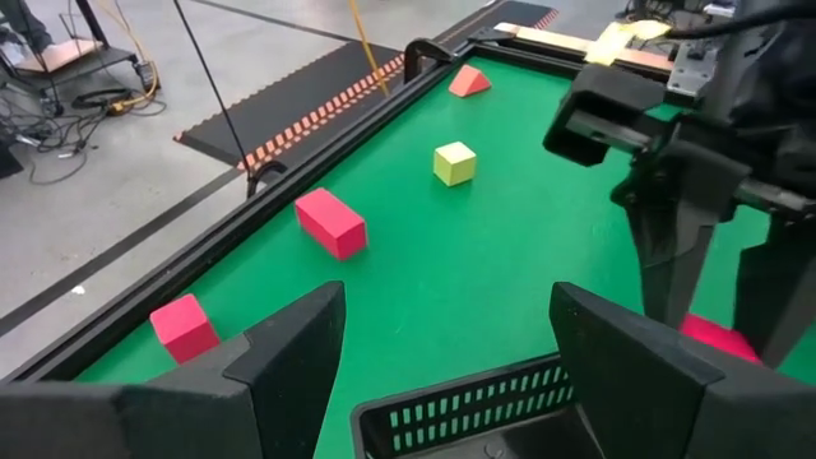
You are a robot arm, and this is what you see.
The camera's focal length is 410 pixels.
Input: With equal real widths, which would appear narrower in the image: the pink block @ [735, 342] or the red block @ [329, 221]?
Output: the red block
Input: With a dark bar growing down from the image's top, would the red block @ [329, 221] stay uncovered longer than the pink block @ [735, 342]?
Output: no
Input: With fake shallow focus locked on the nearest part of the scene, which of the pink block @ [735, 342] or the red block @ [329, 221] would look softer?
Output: the red block
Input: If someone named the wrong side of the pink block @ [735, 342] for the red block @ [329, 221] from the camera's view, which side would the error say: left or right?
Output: right
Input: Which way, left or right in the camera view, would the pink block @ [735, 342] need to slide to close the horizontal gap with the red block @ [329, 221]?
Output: left
